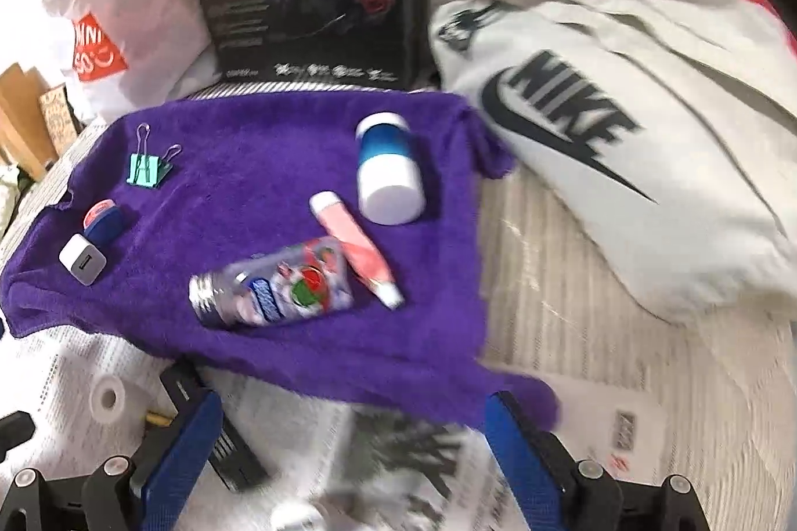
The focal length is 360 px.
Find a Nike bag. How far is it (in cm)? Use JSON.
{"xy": [608, 145], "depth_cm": 14.9}
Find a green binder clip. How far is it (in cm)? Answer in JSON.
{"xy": [147, 170], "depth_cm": 25.3}
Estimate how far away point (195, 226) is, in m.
0.232
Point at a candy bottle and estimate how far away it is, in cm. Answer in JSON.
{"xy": [277, 292], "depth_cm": 16.9}
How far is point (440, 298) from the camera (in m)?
0.173
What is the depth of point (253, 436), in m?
0.167
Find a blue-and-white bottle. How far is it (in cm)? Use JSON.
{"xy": [388, 169], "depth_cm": 19.3}
